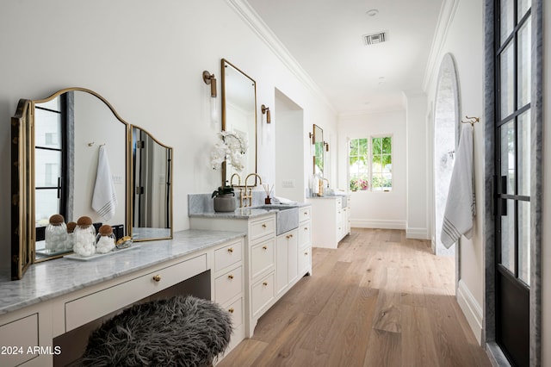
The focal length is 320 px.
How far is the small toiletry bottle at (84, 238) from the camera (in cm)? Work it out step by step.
Endpoints: (85, 215), (84, 256)
Physical size ≈ 18.3 cm
Apparent size = sqrt((85 - 84)^2 + (256 - 215)^2) = 41 px
Distance = focal length * physical size / apparent size = 320 * 18.3 / 41 = 142.8 cm
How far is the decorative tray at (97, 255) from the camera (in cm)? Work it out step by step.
Endpoints: (64, 258), (140, 246)
Physical size ≈ 34.2 cm
Apparent size = sqrt((140 - 64)^2 + (258 - 246)^2) = 77 px
Distance = focal length * physical size / apparent size = 320 * 34.2 / 77 = 142.1 cm
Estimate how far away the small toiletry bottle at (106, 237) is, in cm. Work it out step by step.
Endpoints: (105, 224), (105, 253)
Physical size ≈ 13.7 cm
Apparent size = 253 - 224 = 29 px
Distance = focal length * physical size / apparent size = 320 * 13.7 / 29 = 151.2 cm
